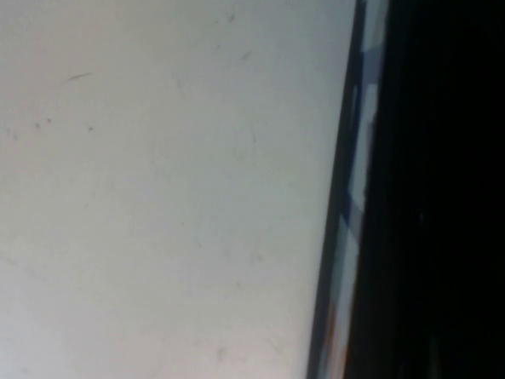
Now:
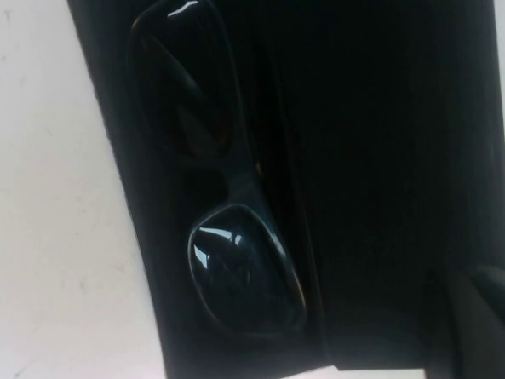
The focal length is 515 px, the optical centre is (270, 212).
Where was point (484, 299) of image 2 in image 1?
on the gripper
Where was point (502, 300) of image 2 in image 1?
on the gripper
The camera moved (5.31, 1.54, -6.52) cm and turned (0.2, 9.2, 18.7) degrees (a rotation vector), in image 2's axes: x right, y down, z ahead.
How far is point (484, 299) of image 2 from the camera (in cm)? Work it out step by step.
In image 1: it moves with the camera, so can't triangulate
Depth: about 10.0 cm
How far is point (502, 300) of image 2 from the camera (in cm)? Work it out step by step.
In image 1: it moves with the camera, so can't triangulate
Depth: about 10.0 cm
